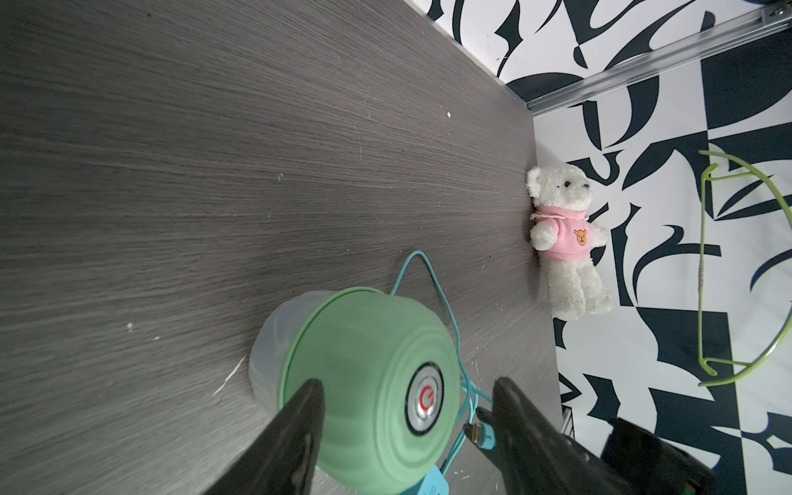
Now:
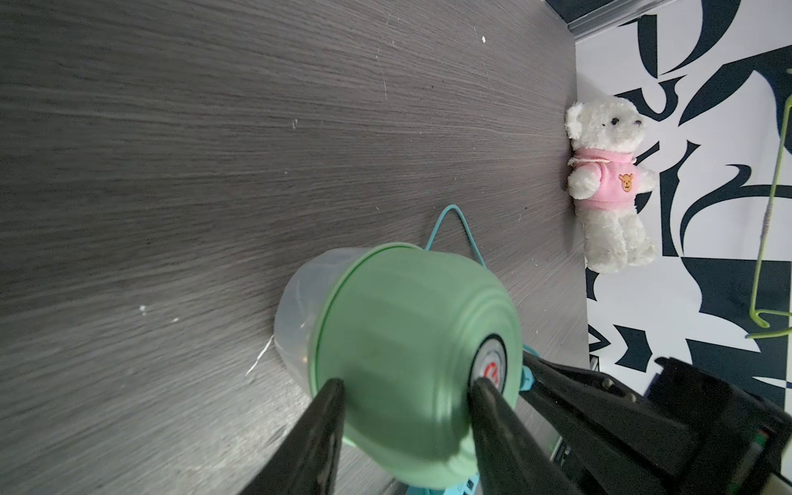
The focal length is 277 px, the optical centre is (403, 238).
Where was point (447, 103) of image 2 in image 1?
[415, 164]
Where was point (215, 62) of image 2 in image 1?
[220, 129]
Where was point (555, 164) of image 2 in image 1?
[518, 218]
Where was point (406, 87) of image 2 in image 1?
[379, 151]
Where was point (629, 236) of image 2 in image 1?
[587, 286]
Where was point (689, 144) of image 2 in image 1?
[632, 206]
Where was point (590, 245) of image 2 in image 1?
[552, 293]
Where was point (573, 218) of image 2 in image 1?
[538, 268]
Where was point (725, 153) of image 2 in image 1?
[661, 215]
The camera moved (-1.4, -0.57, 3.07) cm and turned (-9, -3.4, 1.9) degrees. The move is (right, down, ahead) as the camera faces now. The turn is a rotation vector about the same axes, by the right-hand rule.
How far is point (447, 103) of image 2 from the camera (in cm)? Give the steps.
Match in image 1: (415, 164)
Lens distortion: small, but non-square pixels can throw off triangulation
Depth ≈ 26.8 cm
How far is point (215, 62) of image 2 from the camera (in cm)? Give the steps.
Match in image 1: (220, 129)
Lens distortion: small, but non-square pixels can throw off triangulation
Depth ≈ 13.5 cm
